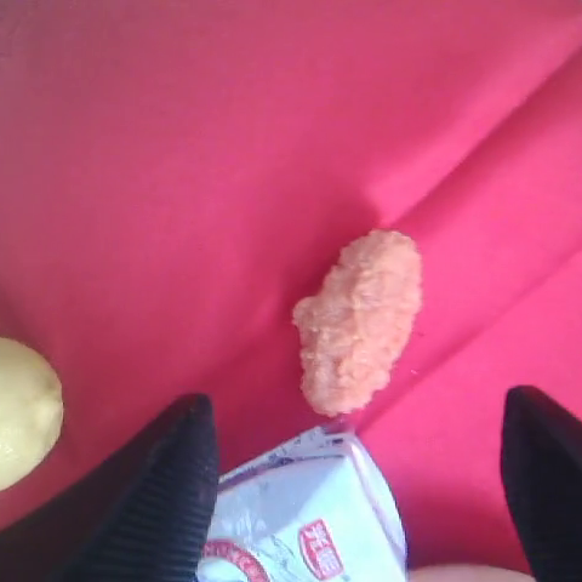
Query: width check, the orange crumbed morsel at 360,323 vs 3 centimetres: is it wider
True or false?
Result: true
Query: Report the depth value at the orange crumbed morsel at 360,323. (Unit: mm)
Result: 214 millimetres
